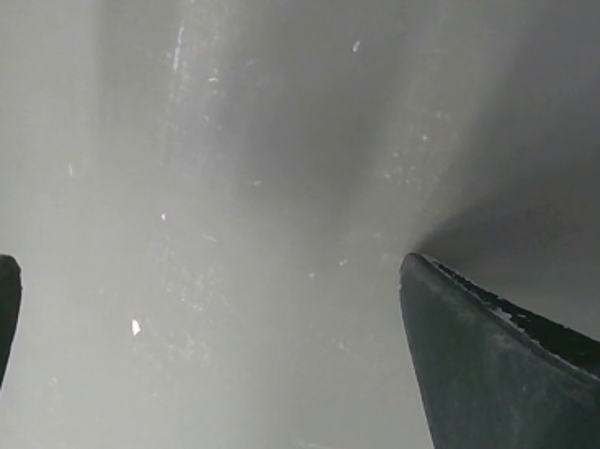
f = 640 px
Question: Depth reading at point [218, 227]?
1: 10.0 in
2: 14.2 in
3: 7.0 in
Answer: 3

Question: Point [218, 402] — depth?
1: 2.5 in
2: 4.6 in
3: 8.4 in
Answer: 3

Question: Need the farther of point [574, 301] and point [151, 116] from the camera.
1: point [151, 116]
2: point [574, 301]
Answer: 1

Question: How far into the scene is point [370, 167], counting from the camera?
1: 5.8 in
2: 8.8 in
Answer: 1

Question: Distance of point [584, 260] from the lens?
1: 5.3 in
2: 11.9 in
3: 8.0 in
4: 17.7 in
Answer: 1

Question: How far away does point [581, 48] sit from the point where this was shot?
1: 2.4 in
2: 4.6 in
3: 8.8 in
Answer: 2

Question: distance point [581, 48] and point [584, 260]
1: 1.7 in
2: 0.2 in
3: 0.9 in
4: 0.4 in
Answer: 1

